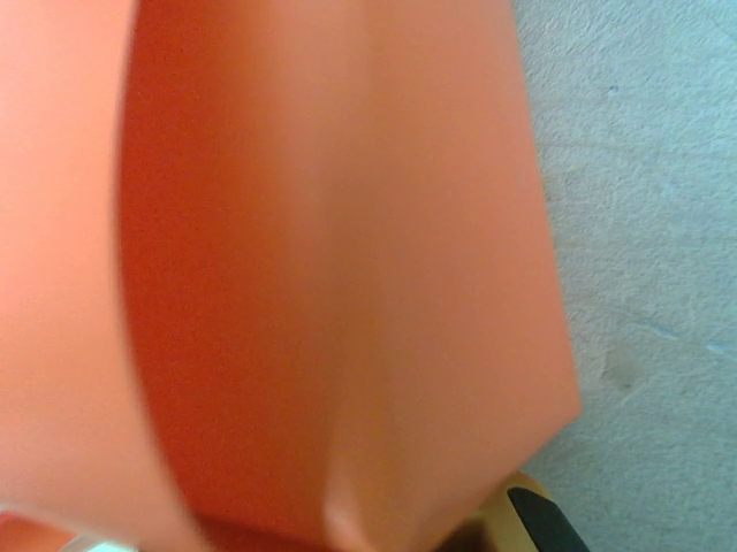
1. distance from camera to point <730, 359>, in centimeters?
7.2 centimeters
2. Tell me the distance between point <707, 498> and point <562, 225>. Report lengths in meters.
0.051 meters
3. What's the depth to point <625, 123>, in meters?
0.081 meters
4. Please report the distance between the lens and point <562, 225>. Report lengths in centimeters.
8.6 centimeters
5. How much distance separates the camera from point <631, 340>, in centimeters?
7.9 centimeters
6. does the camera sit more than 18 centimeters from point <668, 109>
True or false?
false
